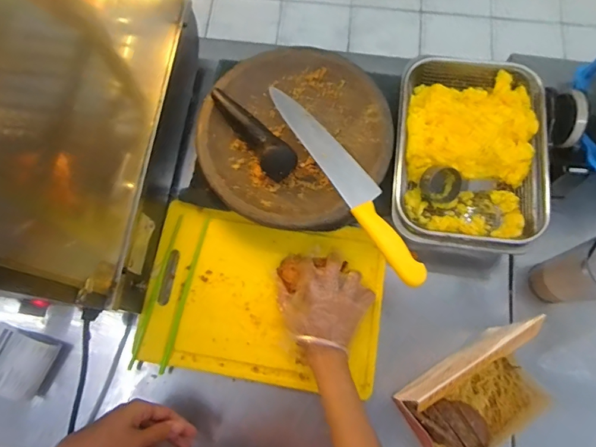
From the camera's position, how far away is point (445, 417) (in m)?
0.55

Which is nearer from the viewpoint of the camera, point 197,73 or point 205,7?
point 197,73

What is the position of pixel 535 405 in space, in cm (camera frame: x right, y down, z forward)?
(32.0, 24.5, 57.1)

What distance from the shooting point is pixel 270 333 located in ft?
2.02

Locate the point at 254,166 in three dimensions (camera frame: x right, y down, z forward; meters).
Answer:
(-0.067, -0.088, 0.656)

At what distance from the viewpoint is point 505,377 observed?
0.59 meters

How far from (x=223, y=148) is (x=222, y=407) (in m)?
0.38

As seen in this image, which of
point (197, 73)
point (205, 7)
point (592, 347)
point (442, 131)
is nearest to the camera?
point (592, 347)

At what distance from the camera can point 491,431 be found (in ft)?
1.84

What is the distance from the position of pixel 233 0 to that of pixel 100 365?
5.785ft

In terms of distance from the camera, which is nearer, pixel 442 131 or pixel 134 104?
pixel 134 104

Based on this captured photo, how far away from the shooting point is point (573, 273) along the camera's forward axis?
0.56 meters

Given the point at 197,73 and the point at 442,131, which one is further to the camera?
the point at 197,73

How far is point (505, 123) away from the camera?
2.145 ft

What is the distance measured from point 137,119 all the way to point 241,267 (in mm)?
253

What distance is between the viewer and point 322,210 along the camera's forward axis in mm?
609

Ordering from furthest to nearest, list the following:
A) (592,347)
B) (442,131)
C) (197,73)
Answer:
(197,73) → (442,131) → (592,347)

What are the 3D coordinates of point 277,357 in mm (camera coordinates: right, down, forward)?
(-30, 192, 608)

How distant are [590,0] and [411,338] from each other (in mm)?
2102

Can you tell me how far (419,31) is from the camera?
1.88 m

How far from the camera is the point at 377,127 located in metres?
0.65

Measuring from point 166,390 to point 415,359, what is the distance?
37.5 cm

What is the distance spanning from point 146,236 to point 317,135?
11.58 inches
